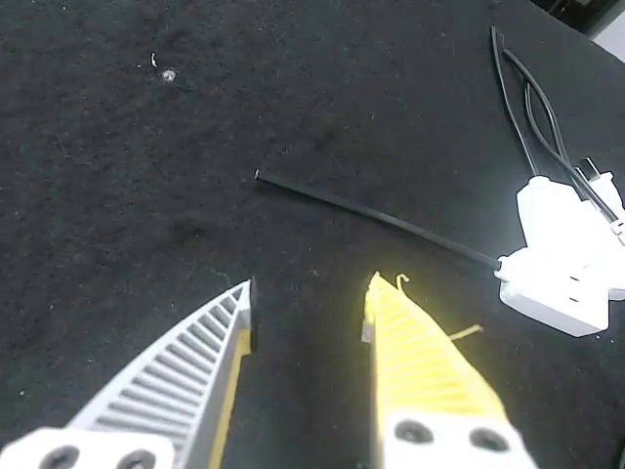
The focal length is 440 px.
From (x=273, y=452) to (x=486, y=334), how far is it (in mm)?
115

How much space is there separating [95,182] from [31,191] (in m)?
0.02

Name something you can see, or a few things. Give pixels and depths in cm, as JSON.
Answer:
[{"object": "sockets", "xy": [562, 253], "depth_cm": 23.1}]

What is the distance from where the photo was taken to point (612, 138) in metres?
0.31

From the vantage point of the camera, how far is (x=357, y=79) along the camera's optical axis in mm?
265

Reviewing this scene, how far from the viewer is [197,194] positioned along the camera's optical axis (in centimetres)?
20.0

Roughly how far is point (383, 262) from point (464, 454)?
5.73 inches

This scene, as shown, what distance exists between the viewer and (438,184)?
0.25 metres

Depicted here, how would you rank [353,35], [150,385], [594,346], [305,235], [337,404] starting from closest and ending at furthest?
[150,385]
[337,404]
[305,235]
[594,346]
[353,35]

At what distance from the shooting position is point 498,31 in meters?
0.33

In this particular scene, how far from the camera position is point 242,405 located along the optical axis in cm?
16.9

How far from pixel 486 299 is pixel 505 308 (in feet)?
0.04

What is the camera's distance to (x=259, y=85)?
239 millimetres

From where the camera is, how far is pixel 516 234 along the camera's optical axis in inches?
9.72

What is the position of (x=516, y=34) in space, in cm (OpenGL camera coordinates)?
(16.1, 14.5, -33.5)

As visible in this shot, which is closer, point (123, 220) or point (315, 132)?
point (123, 220)

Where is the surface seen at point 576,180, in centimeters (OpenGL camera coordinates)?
(16.6, 2.9, -26.8)

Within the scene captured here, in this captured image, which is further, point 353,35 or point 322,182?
point 353,35
